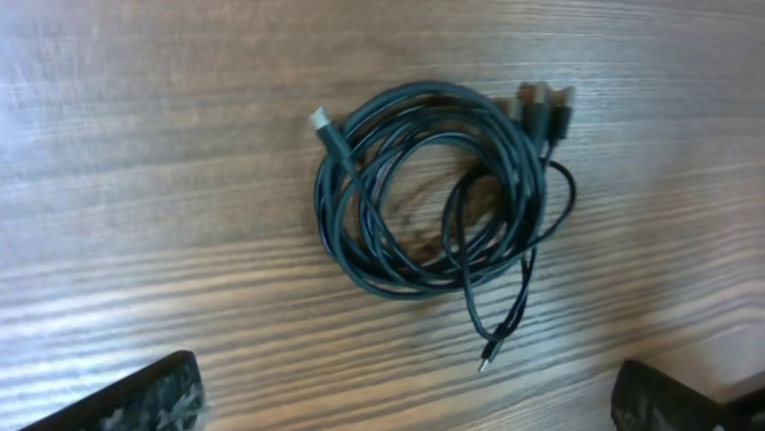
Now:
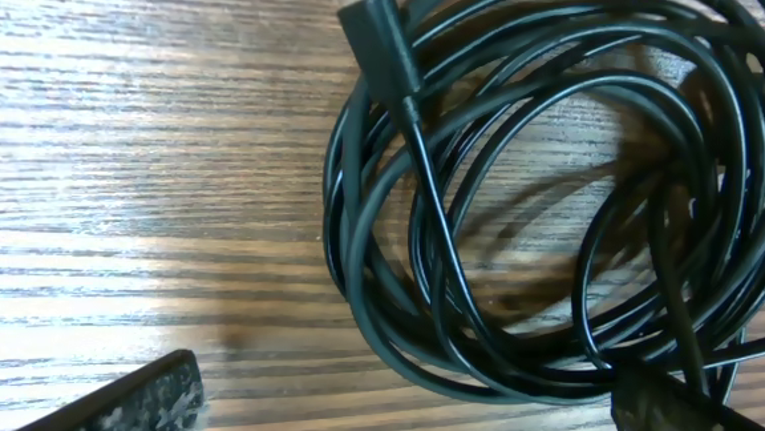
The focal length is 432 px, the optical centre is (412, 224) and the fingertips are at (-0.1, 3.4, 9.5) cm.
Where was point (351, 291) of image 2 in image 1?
[337, 254]
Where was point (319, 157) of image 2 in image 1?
[310, 194]
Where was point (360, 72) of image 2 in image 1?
[326, 154]
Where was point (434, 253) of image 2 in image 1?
[373, 229]
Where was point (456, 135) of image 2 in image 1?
[373, 172]
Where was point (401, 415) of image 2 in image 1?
[372, 323]
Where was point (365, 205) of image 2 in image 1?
[337, 212]
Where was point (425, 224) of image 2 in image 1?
[366, 216]
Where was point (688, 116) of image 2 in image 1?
[481, 145]
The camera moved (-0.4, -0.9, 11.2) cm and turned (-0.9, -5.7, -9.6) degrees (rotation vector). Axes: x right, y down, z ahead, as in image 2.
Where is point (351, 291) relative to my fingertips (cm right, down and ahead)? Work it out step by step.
Same point in image 1: (337, 254)
Lens distortion: small
With the camera's turn undone = (337, 254) rotated by (0.9, 5.7, 9.6) degrees = (377, 238)
Disparity in y = 238 - 291 = -53 px
Pixels from centre = 238 - 224 = 14 px
Depth = (focal length * move down - pixels from centre * move ahead) / disparity = (432 * (-0.9) - 14 * 11.2) / (-53) = (-388.8 - 156.8) / (-53) = -545.6 / (-53) = 10.3 cm
Right of the camera = (x - centre x) * depth / focal length = (351 - 412) * 10.3 / 432 = -1.5 cm
Down from the camera = (y - centre y) * depth / focal length = (291 - 224) * 10.3 / 432 = 1.6 cm
From the fingertips = (right, down, depth) - fingertips = (-1.5, 1.6, 10.3) - (-0.1, 3.4, 9.5) = (-1.4, -1.8, 0.8) cm
Between the fingers? maybe
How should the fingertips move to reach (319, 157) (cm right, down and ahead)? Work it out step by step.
Same point in image 1: (310, 194)
Lens distortion: small
With the camera's turn undone = (310, 194) rotated by (0.9, 5.7, 9.6) degrees = (361, 175)
Disparity in x = 361 - 319 = 42 px
Pixels from centre = 361 - 412 = -51 px
Depth = (focal length * move right - pixels from centre * move ahead) / disparity = (432 * (-0.4) - (-51) * 11.2) / 42 = (-172.8 - (-571.2)) / 42 = 398.4 / 42 = 9.5 cm
Right of the camera = (x - centre x) * depth / focal length = (319 - 412) * 9.5 / 432 = -2.0 cm
Down from the camera = (y - centre y) * depth / focal length = (157 - 224) * 9.5 / 432 = -1.5 cm
From the fingertips = (right, down, depth) - fingertips = (-2.0, -1.5, 9.5) - (-0.1, 3.4, 9.5) = (-1.9, -4.9, 0.0) cm
Between the fingers? no
